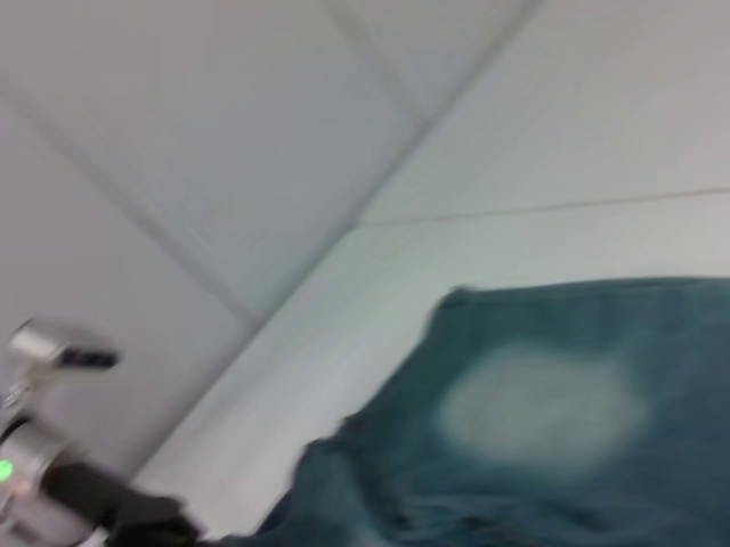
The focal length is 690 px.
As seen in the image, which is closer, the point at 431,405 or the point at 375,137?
the point at 431,405

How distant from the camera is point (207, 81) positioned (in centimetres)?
88.3

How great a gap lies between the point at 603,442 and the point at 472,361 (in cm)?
15.7

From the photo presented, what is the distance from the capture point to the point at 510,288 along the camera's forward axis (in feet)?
1.887

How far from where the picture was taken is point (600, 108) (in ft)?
2.359

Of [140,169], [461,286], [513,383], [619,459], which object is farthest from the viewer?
[140,169]

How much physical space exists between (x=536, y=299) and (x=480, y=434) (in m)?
0.121

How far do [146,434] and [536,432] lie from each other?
59.5 centimetres

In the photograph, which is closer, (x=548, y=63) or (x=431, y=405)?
(x=431, y=405)

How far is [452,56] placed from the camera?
3.513ft

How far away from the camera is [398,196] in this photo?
95.1 centimetres

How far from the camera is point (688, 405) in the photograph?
1.249 feet

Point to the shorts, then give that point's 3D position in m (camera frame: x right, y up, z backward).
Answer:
(536, 411), at (0.109, -0.091, -0.461)

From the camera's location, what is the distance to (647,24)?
2.595 feet

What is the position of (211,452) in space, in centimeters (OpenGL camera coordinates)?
(-17.8, -19.7, -77.0)

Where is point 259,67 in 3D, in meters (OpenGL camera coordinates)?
(-0.149, 0.274, -0.916)

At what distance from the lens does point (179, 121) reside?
0.870m

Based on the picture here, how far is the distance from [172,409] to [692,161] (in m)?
0.674
